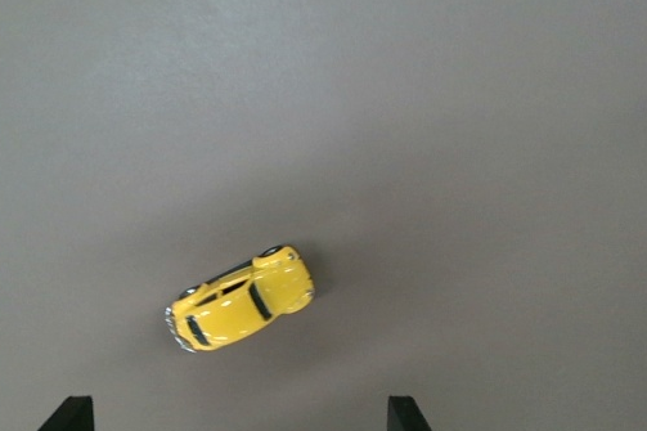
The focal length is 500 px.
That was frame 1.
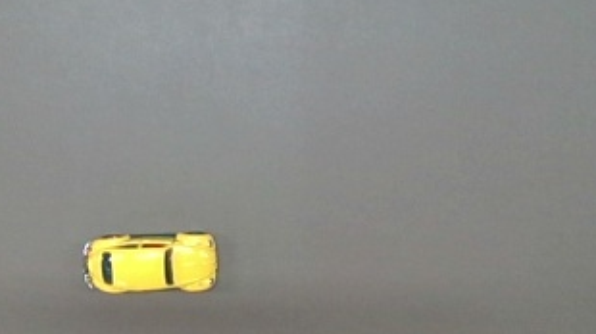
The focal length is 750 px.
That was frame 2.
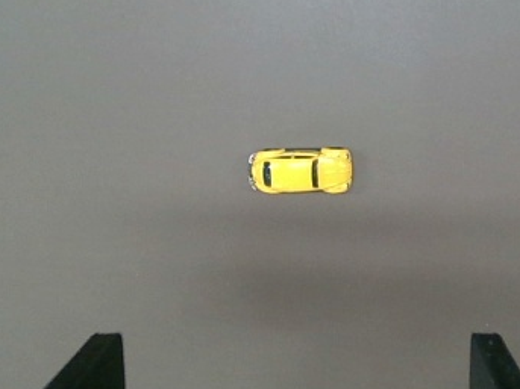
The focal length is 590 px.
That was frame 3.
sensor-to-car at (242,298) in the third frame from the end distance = 34 cm.
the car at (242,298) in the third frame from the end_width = 5 cm.
